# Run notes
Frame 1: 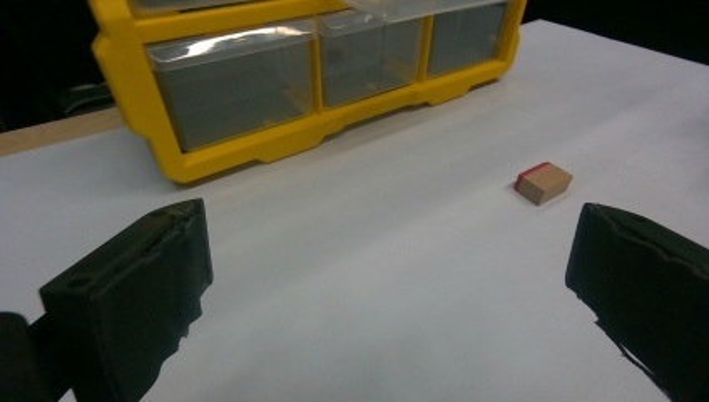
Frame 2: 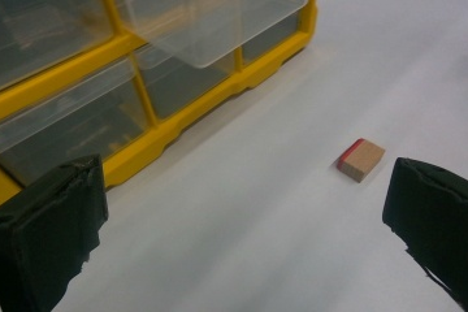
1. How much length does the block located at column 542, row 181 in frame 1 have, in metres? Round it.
0.04 m
